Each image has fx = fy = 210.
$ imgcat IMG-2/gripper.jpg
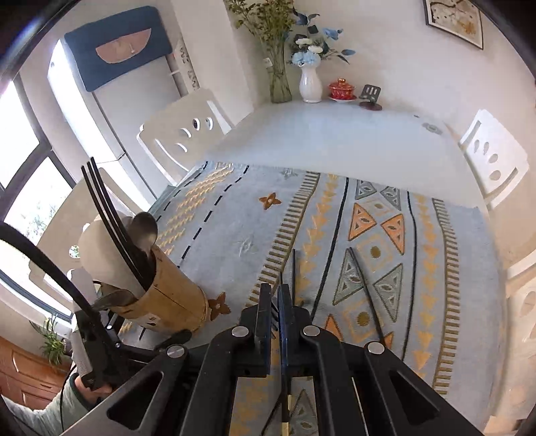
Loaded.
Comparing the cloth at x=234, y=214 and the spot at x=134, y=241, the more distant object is the cloth at x=234, y=214.
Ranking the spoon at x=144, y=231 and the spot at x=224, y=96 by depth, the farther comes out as the spot at x=224, y=96.
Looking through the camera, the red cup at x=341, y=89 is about 591 mm away.
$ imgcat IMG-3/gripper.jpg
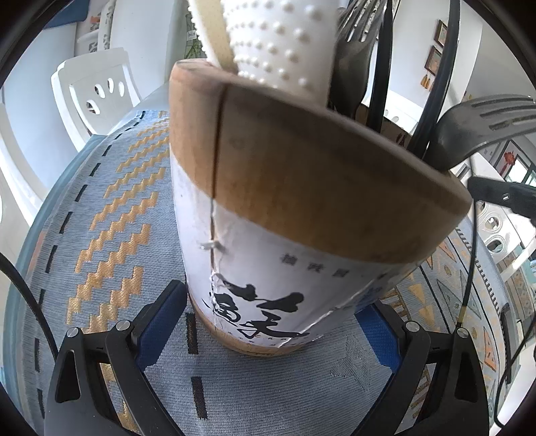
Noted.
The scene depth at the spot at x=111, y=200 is 511 mm.
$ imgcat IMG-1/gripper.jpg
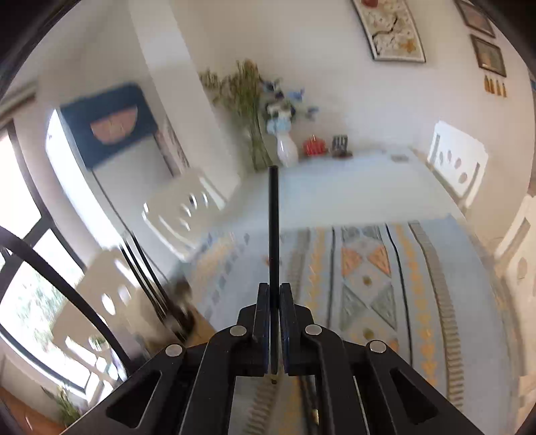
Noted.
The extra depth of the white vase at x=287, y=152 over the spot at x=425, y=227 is 476 mm.
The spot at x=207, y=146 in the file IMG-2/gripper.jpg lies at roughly 656 mm from the camera.
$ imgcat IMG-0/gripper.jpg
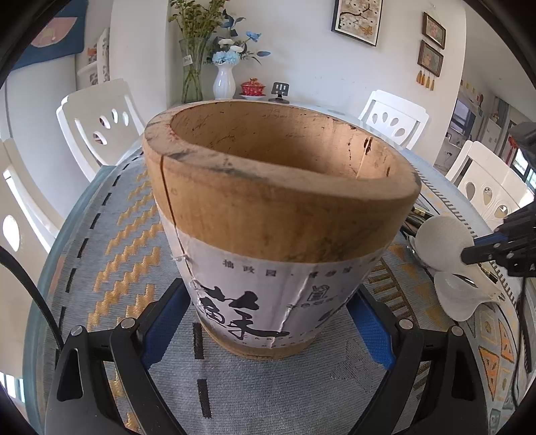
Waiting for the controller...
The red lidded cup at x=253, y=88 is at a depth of 711 mm.
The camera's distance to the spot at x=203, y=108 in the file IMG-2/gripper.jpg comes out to 613 mm.
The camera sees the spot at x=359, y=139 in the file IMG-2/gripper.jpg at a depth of 468 mm.
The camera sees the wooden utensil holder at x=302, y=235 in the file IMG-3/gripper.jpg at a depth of 95 mm.
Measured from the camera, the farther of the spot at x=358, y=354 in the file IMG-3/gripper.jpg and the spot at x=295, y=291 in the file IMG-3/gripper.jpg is the spot at x=358, y=354 in the file IMG-3/gripper.jpg.
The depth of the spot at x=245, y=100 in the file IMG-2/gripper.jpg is 691 mm.
